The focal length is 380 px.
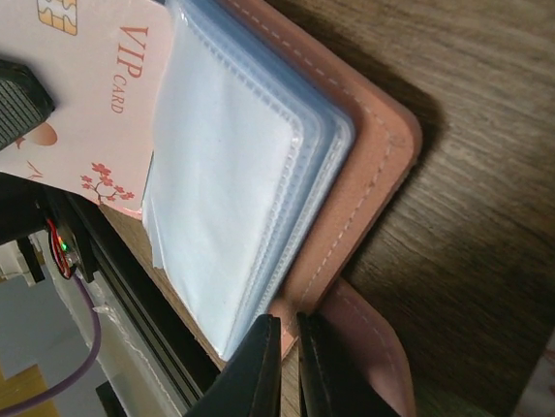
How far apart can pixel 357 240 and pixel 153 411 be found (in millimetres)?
389

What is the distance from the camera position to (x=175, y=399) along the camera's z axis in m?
0.266

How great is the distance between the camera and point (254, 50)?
65mm

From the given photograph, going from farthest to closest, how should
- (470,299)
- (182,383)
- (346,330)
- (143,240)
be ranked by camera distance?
1. (182,383)
2. (143,240)
3. (346,330)
4. (470,299)

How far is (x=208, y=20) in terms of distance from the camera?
0.229ft

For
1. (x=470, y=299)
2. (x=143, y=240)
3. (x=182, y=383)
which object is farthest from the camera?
(x=182, y=383)

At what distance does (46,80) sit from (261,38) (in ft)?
0.228

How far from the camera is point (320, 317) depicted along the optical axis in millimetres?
86

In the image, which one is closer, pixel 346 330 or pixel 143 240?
pixel 346 330

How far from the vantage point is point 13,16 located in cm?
8.9

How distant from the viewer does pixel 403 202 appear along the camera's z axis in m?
0.063

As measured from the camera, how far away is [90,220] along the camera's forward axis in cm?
28.0

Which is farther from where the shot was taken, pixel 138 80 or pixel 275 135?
pixel 138 80

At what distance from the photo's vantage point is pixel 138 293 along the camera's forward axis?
0.246m

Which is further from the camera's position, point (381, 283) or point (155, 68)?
point (155, 68)

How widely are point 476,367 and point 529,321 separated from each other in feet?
0.049

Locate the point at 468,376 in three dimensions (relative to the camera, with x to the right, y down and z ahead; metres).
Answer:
(0.034, 0.030, 0.066)

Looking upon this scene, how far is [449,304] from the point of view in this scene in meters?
0.063

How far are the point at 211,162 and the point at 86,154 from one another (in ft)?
0.200

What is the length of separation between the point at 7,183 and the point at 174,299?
23.9 centimetres

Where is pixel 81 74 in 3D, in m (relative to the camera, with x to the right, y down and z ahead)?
(-0.052, -0.036, 0.100)

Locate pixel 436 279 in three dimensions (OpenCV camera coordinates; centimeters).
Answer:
(2.7, 1.2, 6.3)

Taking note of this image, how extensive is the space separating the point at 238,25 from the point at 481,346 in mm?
70
